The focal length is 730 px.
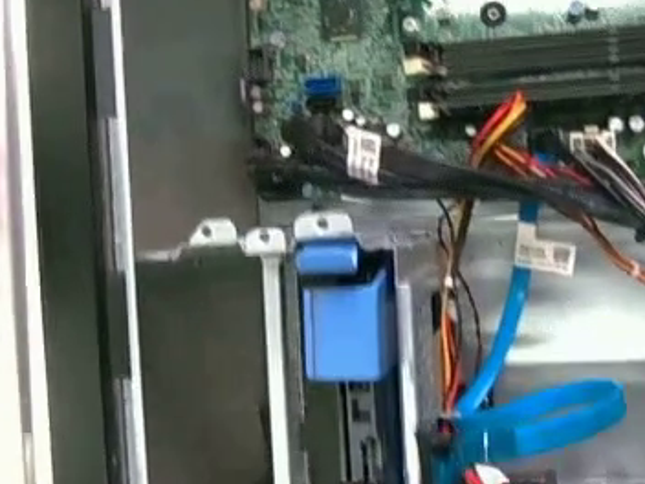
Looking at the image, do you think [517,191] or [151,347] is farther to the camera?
[517,191]

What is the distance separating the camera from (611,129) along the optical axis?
306 millimetres

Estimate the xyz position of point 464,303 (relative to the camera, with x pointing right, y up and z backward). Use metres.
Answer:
(0.067, -0.029, -0.337)

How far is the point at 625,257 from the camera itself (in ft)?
1.014

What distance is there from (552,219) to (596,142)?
3.6 cm

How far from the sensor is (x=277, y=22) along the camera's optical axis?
0.360m

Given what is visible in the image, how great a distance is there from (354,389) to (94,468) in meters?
0.078

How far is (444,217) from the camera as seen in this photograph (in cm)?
29.4

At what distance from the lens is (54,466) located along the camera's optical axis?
0.219 meters

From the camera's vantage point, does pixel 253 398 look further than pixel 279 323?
Yes

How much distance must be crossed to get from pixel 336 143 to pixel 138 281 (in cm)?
11.5

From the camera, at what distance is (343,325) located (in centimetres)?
21.0

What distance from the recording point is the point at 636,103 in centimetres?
30.6

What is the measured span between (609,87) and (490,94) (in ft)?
0.169

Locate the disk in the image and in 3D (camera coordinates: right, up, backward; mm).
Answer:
(347, 319), at (7, -22, -209)

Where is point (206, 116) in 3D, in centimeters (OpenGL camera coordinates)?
(-4.6, 5.0, -29.4)

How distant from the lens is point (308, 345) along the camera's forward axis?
0.692ft
